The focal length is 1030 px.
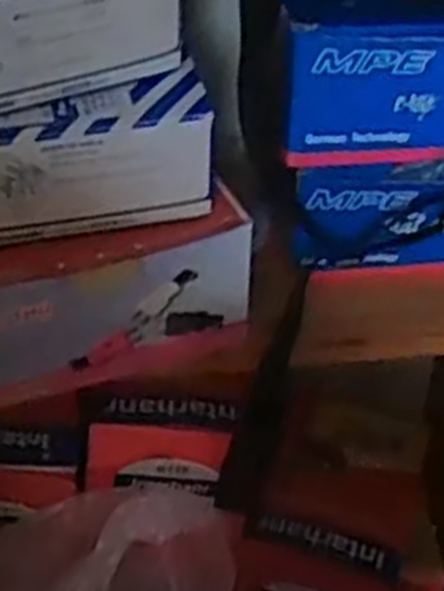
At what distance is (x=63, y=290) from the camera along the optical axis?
53.5 cm

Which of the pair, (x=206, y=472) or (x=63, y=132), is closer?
(x=63, y=132)

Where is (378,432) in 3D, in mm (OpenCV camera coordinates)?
(127, 111, 846)

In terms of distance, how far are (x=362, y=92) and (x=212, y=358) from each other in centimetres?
18.0

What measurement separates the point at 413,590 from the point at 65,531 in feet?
1.12

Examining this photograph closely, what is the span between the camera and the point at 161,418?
0.70m

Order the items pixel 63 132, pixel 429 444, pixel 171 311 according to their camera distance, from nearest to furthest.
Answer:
1. pixel 63 132
2. pixel 171 311
3. pixel 429 444

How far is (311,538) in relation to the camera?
769 mm

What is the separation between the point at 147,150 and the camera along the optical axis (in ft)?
1.78

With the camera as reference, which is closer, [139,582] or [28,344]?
[28,344]

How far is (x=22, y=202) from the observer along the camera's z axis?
0.55 meters

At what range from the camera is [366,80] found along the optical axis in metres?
0.58

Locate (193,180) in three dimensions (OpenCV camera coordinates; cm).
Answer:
(-1.6, -6.4, 56.7)

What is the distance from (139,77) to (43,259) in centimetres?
11.2

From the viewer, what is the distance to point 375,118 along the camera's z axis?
59.6 cm

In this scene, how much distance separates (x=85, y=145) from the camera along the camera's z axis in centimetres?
52.8

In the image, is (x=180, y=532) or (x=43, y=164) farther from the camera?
(x=180, y=532)

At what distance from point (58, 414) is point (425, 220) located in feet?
0.91

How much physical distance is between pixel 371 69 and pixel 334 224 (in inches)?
4.20

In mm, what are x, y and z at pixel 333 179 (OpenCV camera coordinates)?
(66, -70, 619)

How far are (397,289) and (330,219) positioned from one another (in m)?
0.07

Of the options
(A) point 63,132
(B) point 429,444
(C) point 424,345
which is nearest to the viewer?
(A) point 63,132

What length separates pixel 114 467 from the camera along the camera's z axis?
2.311 ft
